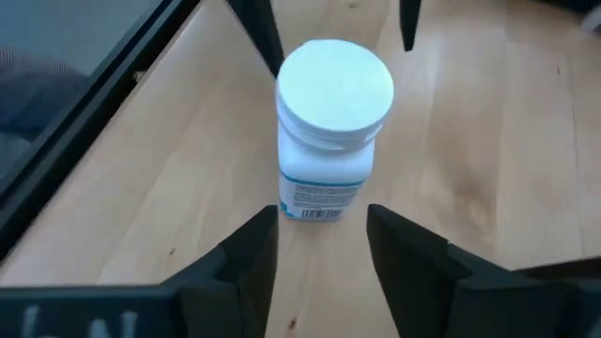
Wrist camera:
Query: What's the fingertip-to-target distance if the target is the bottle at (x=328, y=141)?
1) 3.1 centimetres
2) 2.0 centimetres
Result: 1
